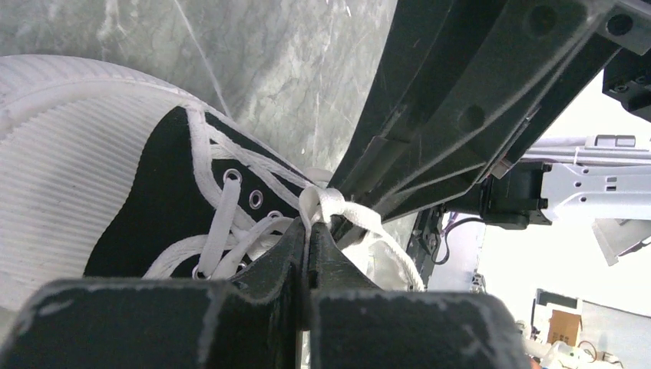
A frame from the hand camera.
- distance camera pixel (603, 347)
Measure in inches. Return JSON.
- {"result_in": 80.6}
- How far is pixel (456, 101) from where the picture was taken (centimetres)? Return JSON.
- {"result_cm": 11.0}
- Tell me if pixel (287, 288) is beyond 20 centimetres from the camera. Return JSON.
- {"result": false}
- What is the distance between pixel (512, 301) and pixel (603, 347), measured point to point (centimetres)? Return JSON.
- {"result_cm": 53.0}
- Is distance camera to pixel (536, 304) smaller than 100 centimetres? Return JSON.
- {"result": false}
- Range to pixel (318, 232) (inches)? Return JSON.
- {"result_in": 4.9}
